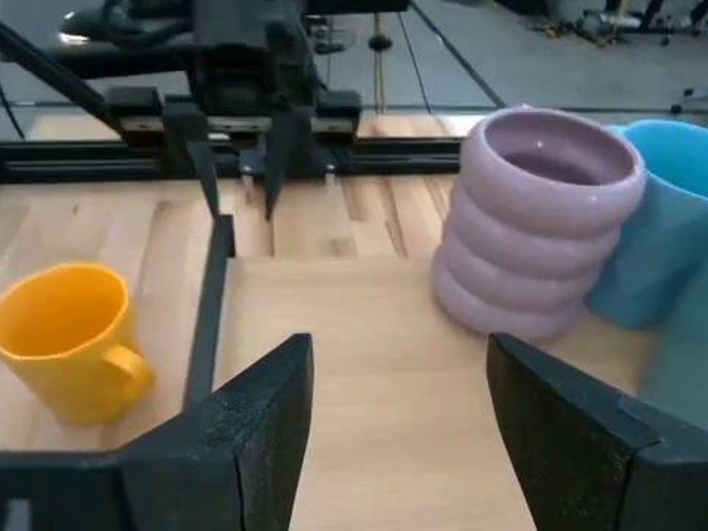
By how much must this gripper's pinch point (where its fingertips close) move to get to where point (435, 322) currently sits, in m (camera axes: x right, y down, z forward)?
(0.036, 0.014, 0.172)

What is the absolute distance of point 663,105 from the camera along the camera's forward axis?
9.764 ft

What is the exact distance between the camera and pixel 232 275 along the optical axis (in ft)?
0.97

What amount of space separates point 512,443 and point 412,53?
11.151ft

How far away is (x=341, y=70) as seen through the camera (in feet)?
9.65

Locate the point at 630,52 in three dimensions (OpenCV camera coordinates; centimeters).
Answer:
(217.0, -167.0, 370.1)

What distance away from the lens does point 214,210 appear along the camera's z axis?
0.34 meters

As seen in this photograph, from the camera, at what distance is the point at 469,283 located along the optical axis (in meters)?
0.25

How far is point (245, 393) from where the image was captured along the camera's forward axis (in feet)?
0.24

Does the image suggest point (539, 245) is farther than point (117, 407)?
No

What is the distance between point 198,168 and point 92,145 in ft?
1.21

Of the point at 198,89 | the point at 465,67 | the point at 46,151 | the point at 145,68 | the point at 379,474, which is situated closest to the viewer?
the point at 379,474

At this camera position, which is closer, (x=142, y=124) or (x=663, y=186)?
(x=663, y=186)

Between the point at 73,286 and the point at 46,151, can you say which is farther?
the point at 46,151

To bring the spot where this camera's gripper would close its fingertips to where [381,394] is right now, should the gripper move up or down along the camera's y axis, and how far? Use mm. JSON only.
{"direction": "down", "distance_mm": 46}

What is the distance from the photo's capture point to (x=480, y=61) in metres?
3.27

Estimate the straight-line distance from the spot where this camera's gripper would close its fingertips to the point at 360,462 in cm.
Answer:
12.8

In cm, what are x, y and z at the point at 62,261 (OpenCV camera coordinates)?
(-30.0, -0.4, 49.6)

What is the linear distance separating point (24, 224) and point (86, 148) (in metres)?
0.14

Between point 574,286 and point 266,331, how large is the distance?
0.16 m

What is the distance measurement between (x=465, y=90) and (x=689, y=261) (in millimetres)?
2991

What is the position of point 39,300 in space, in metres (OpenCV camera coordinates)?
(-0.227, 0.025, 0.347)

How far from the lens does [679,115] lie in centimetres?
287.8

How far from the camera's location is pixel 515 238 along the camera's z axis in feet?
0.72

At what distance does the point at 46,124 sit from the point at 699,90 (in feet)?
12.85

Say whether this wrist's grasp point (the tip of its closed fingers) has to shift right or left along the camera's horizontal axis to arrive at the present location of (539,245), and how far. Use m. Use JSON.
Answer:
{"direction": "right", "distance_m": 0.073}

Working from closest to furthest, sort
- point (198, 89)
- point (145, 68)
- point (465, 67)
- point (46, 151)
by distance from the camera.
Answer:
point (198, 89) → point (46, 151) → point (145, 68) → point (465, 67)
